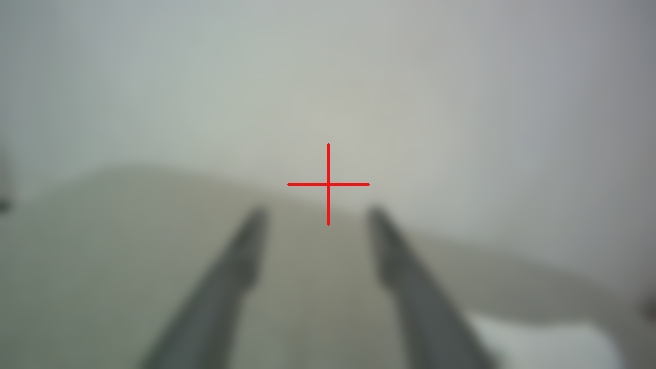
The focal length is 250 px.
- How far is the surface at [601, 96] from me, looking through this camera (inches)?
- 20.8 inches
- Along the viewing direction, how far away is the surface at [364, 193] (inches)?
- 26.2 inches
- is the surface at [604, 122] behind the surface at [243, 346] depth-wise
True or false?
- true
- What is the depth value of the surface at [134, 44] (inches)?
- 20.9 inches
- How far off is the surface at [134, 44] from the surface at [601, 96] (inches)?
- 41.2 inches
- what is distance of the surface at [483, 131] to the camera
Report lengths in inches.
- 22.8 inches
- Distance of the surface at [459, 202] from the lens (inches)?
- 26.0 inches
